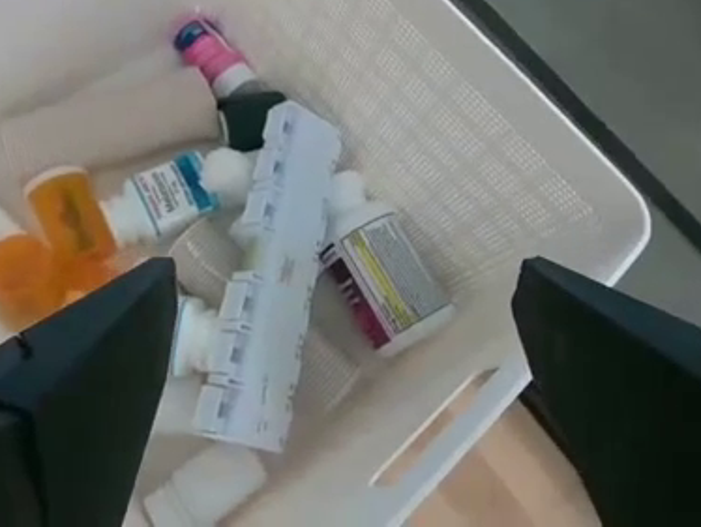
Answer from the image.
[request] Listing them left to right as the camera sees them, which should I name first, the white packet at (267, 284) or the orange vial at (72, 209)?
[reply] the orange vial
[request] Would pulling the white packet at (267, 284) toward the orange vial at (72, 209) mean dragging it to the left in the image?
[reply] yes
